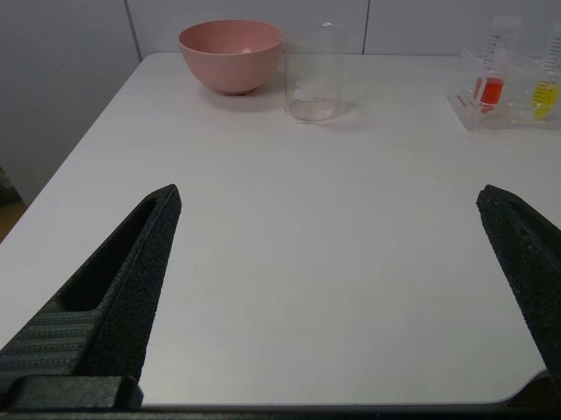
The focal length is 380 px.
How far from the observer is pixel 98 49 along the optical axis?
69.7 cm

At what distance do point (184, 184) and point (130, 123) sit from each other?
6.30 inches

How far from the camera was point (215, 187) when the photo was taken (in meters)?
0.41

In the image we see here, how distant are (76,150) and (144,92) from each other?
153 mm

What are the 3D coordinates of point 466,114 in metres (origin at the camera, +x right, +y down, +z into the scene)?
(0.244, -0.125, 0.478)

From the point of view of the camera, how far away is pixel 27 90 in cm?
77.1

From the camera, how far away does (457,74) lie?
1.932ft

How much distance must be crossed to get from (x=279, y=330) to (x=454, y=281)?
0.15m

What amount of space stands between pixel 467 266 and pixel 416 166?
0.14 meters

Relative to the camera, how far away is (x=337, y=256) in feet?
1.09

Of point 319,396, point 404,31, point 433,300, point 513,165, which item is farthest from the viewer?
point 404,31

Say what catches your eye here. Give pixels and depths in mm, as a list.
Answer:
- container [312, 73]: 451 mm

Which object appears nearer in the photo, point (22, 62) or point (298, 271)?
point (298, 271)

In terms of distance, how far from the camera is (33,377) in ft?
0.21

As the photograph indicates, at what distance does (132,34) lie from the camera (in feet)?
2.20

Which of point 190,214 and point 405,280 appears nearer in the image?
point 405,280

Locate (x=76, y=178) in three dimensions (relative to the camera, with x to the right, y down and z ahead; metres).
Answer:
(-0.223, -0.034, 0.424)

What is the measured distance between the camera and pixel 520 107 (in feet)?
1.55
